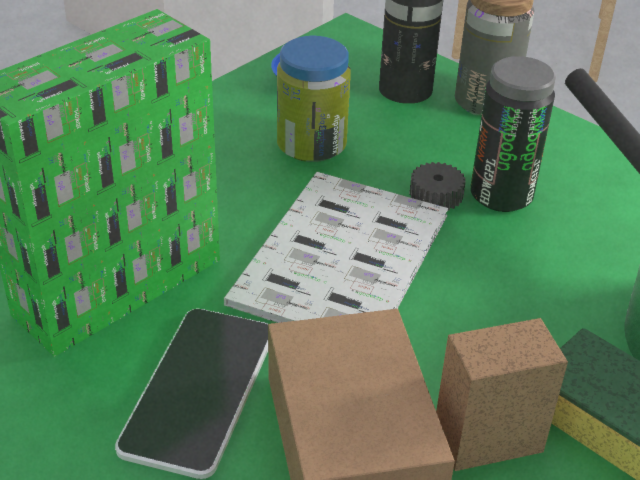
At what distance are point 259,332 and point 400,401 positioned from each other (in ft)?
0.538

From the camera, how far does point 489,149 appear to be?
0.934 m

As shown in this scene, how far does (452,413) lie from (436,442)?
0.046m

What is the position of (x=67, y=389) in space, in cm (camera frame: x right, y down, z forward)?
(-19.5, 11.5, 78.9)

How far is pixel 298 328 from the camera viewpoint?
2.498ft

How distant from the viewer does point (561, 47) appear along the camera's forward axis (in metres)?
2.953

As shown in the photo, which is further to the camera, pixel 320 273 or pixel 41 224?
pixel 320 273

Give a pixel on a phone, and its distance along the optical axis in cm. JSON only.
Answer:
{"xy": [195, 394], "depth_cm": 77.8}

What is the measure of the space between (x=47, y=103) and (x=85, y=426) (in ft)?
0.793

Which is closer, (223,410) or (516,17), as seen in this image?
(223,410)

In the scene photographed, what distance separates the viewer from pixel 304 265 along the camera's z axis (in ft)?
2.931

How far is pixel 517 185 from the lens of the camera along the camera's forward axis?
0.947m

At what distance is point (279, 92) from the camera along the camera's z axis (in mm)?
992

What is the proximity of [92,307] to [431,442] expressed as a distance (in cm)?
30.0

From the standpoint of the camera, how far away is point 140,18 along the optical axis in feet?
2.578

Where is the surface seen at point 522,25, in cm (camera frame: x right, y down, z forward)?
(20.3, -21.5, 102.8)

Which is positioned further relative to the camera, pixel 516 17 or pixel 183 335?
pixel 516 17

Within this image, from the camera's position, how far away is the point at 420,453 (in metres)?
0.676
